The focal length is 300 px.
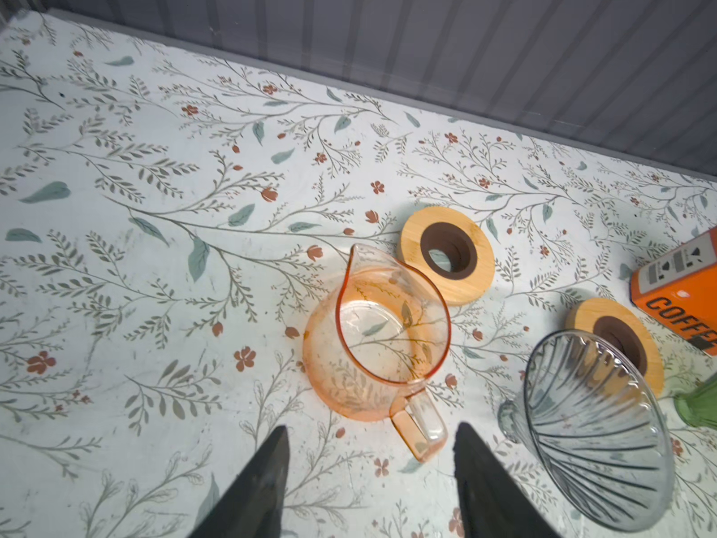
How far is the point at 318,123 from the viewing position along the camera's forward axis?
0.363 metres

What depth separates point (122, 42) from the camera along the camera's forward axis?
350 mm

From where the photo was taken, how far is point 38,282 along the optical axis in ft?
0.764

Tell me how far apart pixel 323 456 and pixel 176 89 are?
0.374 m

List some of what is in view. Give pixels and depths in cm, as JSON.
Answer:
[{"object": "orange pitcher", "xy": [377, 339], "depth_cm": 26.7}]

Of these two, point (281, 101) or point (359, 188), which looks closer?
point (359, 188)

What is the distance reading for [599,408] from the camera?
21.4cm

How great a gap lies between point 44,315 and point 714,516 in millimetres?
580

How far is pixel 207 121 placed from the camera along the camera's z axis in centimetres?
32.9

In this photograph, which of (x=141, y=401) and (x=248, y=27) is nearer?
(x=141, y=401)

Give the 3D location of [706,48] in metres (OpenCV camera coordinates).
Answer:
(0.459, -0.272, 0.378)

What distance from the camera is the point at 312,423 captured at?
23.0 centimetres

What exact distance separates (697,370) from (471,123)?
392 mm

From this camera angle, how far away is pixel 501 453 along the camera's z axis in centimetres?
24.8

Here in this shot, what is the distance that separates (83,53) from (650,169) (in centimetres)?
79.7

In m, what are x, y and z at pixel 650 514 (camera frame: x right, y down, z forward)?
(0.173, 0.136, 0.171)

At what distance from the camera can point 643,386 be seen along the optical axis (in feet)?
0.675

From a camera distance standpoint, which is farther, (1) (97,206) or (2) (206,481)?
(1) (97,206)
